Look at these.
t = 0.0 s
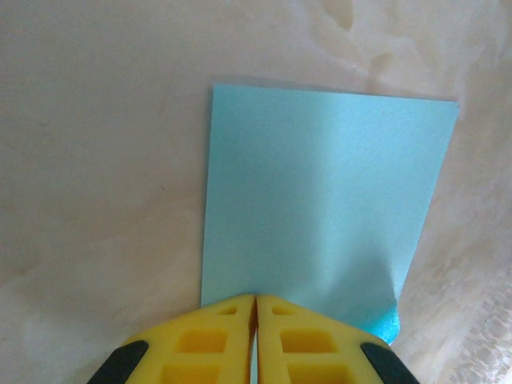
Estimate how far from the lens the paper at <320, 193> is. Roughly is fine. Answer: 91 millimeters
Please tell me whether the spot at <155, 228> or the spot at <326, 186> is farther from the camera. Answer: the spot at <326, 186>
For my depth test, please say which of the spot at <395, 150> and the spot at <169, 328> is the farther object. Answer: the spot at <395, 150>
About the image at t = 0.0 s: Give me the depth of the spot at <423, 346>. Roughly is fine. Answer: 184 millimeters
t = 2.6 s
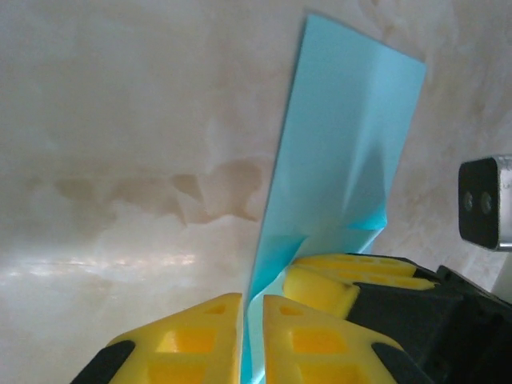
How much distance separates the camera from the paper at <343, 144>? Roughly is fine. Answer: 160 millimeters
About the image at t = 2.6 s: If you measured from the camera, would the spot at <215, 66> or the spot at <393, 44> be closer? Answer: the spot at <215, 66>
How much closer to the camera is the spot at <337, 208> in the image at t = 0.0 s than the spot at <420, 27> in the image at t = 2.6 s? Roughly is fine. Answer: 66 millimeters
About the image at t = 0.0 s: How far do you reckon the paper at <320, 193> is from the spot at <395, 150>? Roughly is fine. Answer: 33 millimeters
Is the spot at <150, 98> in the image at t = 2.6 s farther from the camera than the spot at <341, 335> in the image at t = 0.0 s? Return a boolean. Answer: true
